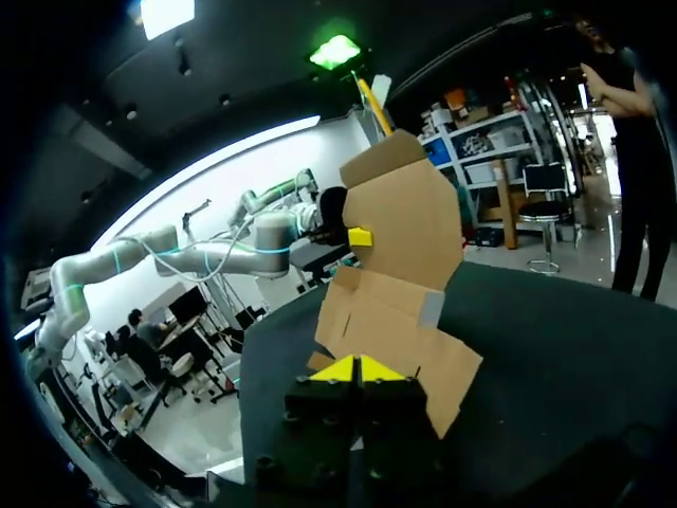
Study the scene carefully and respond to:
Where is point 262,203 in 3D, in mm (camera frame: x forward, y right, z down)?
(1283, -583, -435)

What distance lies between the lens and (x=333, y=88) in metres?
2.84

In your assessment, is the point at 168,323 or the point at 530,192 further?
the point at 168,323

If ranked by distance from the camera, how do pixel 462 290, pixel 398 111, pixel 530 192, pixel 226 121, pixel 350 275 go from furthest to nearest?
pixel 398 111, pixel 226 121, pixel 530 192, pixel 462 290, pixel 350 275

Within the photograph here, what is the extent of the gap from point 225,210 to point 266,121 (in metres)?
1.52

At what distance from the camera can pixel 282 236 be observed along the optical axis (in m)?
0.52

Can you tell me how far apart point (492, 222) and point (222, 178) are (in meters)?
3.83

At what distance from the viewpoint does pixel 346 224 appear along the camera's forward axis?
0.40m

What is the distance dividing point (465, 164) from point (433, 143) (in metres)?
0.56

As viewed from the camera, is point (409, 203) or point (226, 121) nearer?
point (409, 203)

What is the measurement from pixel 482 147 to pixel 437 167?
80.2cm

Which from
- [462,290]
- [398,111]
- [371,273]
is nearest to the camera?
[371,273]

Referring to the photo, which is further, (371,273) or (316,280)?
(316,280)

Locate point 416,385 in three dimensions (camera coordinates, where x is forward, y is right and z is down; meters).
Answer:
(0.076, 0.024, 0.045)

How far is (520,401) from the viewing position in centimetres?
18.2

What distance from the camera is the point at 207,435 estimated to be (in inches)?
44.06

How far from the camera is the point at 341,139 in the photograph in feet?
10.78

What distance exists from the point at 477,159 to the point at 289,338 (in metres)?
2.71

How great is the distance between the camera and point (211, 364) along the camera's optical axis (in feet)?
7.30

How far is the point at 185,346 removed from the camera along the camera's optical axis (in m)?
1.90

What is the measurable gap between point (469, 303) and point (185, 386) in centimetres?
312.2

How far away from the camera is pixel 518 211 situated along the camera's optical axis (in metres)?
1.09

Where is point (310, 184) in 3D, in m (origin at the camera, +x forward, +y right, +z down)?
(1.506, -0.319, -0.635)
